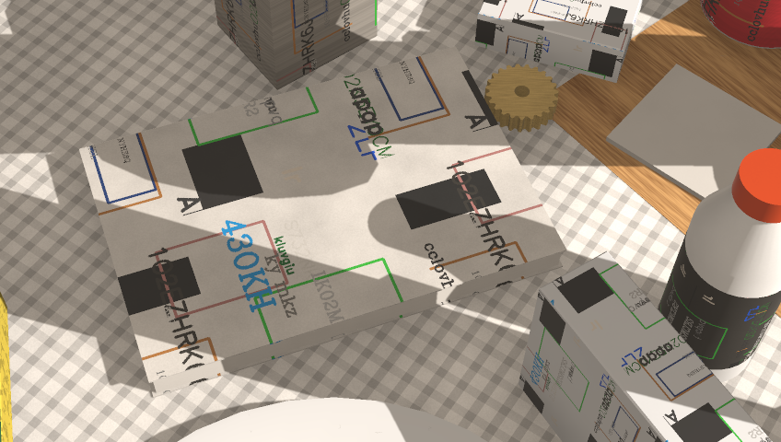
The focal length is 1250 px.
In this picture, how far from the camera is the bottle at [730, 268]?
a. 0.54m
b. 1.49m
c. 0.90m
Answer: a.
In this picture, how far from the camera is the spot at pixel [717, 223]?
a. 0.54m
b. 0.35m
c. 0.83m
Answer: a.
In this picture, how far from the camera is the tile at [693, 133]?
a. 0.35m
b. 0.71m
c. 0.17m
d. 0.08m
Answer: b.
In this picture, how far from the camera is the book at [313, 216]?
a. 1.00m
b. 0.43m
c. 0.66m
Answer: c.
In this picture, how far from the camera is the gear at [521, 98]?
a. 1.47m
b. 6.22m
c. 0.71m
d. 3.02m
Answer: c.
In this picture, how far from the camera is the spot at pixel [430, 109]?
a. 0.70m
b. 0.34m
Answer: a.
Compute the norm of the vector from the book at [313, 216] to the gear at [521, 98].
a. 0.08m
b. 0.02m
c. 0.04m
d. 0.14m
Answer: d.
